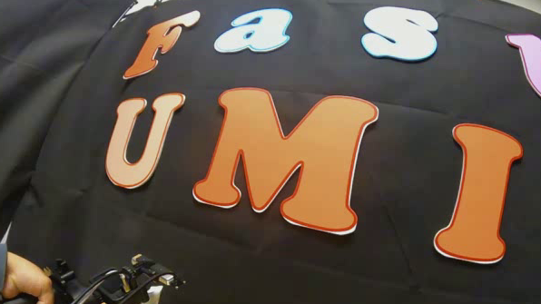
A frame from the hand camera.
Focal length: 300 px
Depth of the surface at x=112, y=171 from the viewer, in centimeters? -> Depth: 75.0 centimeters.
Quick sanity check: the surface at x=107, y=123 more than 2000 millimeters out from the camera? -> No.
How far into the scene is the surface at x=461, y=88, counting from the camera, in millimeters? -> Roughly 483 millimeters.
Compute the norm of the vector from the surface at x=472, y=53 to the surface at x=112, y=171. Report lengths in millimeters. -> It's about 974 millimeters.
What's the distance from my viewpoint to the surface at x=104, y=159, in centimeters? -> Close to 78.7 centimeters.
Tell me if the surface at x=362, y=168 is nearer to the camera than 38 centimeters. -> No.
